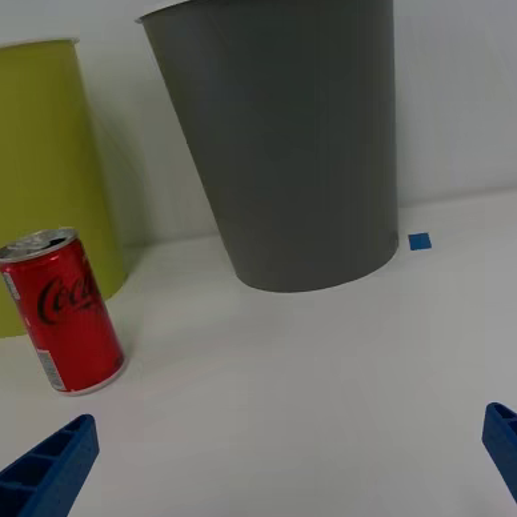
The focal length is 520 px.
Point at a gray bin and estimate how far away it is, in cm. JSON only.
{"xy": [293, 137], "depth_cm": 37.3}
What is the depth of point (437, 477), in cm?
23.8
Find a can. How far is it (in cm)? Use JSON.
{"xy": [60, 312], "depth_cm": 32.8}
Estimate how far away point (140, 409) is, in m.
0.328
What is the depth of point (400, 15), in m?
0.494
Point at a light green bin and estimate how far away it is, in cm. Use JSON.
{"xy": [35, 179], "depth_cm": 41.9}
